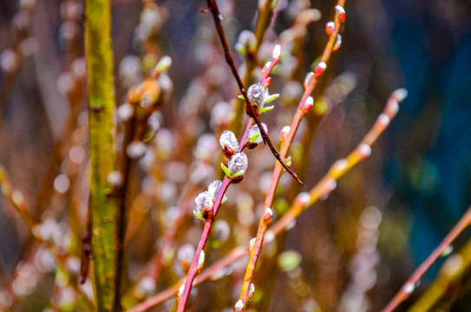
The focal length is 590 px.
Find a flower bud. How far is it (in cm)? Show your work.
Pixel: (238, 166)
Edges: (233, 181), (241, 152)
Apparent span = sqrt((241 - 233)^2 + (181 - 152)^2) = 30 px
Actual span ≈ 1.2 cm
Depth = focal length * actual span / apparent span = 590 * 1.2 / 30 = 23.6 cm
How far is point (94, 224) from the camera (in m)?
0.28
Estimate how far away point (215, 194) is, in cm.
25.1
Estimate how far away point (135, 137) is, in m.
0.30
